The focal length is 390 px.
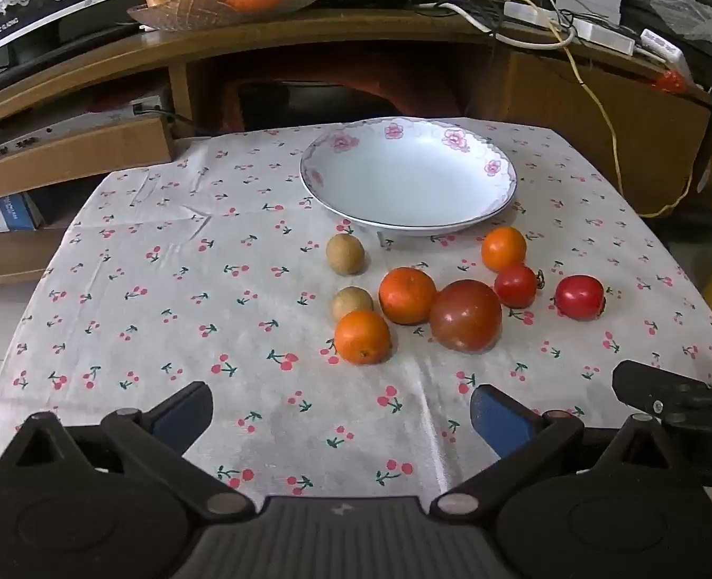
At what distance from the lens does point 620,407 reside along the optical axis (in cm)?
19.3

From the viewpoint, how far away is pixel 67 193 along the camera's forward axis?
1.884 feet

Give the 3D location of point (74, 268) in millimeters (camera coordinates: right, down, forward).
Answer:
(-241, -19, 275)

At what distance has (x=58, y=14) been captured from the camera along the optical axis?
1.258 feet

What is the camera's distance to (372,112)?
0.497 m

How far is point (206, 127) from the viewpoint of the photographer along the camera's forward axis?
17.15 inches

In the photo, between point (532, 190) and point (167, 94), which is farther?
point (167, 94)

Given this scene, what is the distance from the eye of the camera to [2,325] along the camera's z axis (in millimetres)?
521

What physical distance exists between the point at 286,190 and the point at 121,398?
22.7cm

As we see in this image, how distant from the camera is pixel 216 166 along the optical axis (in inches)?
14.96

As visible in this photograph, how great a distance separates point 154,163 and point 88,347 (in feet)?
0.825

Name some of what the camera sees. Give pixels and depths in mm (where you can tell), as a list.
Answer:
- wooden TV stand (338,42)
- cherry-print cloth (211,309): 252 mm
- large dark red tomato (466,315): 209 mm
- fruit dish (227,7): 296 mm
- white flowered plate (497,177): 321 mm

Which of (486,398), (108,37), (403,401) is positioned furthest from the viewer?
(108,37)

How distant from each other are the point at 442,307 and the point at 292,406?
9.9 centimetres

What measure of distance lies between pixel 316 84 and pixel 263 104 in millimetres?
75

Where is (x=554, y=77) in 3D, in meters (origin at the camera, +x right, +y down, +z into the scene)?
(0.264, -0.279, 0.415)

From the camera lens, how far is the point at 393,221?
0.303m

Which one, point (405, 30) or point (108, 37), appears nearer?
point (405, 30)
